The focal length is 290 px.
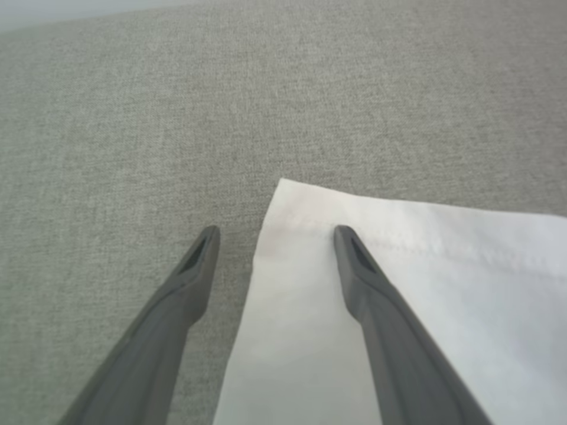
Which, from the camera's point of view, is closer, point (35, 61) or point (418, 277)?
point (418, 277)

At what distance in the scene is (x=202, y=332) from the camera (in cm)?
9.7

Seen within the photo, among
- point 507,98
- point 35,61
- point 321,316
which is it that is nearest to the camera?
point 321,316

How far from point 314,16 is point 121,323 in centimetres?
17.1

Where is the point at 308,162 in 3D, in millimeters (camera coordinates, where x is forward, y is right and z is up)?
(115, 9, 20)

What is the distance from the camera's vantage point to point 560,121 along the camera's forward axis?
113 millimetres

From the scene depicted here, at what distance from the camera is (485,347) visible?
9.6 cm

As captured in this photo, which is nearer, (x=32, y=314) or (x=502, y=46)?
(x=32, y=314)

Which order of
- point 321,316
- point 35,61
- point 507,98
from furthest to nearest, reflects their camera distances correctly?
1. point 35,61
2. point 507,98
3. point 321,316

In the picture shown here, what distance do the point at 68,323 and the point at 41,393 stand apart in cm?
2.5

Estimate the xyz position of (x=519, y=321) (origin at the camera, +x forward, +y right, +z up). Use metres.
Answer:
(0.097, 0.079, -0.037)

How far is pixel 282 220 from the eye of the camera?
107mm

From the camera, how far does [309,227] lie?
10.8cm

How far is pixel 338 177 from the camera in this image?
0.11 metres

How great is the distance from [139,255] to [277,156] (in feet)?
0.22

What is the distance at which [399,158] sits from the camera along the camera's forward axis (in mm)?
113

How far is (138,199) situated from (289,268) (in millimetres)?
68

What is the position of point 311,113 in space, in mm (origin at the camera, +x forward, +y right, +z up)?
(124, 12, 43)

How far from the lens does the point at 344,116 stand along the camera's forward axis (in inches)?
4.79

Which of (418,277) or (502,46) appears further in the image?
(502,46)

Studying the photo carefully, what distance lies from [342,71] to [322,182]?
59 mm

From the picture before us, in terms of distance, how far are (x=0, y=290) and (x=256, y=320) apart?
0.11 meters

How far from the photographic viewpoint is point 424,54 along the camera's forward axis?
13.3cm
